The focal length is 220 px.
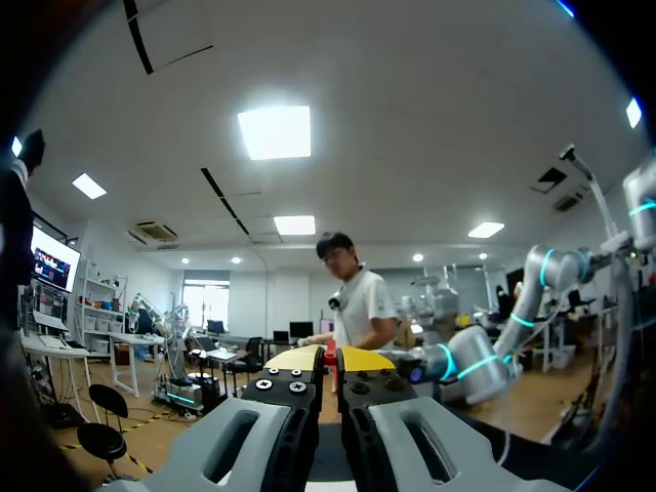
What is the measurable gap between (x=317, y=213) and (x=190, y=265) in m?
3.935

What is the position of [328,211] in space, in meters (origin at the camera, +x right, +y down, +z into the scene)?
(-0.064, -0.582, 3.014)

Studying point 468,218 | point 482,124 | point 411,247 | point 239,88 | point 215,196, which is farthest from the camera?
point 411,247

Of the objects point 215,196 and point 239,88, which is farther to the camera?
point 215,196

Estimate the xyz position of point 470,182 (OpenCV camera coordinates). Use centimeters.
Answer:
(181.7, -92.5, 233.9)

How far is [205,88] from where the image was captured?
1.034 metres

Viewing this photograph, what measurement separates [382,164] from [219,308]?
5.118 metres

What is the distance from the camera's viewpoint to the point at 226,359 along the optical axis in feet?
6.061

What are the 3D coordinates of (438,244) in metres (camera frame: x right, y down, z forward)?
(2.259, -0.186, 4.291)

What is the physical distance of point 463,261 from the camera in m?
5.396

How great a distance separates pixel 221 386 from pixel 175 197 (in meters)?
2.759

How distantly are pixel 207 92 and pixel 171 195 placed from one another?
5.362 ft

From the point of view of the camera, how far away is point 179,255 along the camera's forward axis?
398.8 centimetres

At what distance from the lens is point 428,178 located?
232.2 centimetres

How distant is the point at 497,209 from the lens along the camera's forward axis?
294.9 centimetres

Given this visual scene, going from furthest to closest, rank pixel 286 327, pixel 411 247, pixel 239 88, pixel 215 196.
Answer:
1. pixel 286 327
2. pixel 411 247
3. pixel 215 196
4. pixel 239 88

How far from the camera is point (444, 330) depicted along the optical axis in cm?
205.6

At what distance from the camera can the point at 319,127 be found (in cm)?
162.3

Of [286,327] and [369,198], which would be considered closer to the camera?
[369,198]

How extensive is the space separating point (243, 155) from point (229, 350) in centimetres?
223.1

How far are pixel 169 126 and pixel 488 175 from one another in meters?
3.538

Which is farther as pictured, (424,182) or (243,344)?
(243,344)

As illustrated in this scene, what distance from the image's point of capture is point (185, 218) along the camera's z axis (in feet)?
9.036
